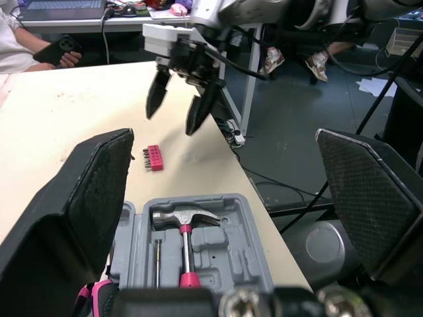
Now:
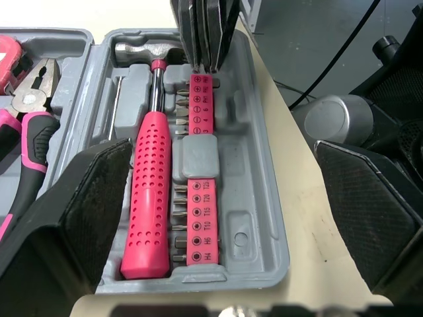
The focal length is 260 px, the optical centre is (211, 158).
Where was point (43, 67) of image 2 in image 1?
hidden
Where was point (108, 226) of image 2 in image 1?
on the gripper
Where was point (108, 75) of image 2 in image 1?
[150, 241]
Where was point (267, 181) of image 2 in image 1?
out of view
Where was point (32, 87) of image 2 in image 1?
hidden
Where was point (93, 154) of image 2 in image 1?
on the gripper
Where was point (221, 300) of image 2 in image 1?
out of view
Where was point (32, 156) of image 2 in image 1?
out of view
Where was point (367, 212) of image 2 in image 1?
on the gripper
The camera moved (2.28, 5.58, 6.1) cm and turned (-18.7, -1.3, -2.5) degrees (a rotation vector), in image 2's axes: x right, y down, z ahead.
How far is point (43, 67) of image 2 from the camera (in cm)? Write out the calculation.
In image 1: hidden, so can't triangulate
Estimated depth ~ 19.3 cm
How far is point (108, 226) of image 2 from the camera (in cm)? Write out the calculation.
In image 1: it moves with the camera, so can't triangulate
Estimated depth ~ 7.4 cm
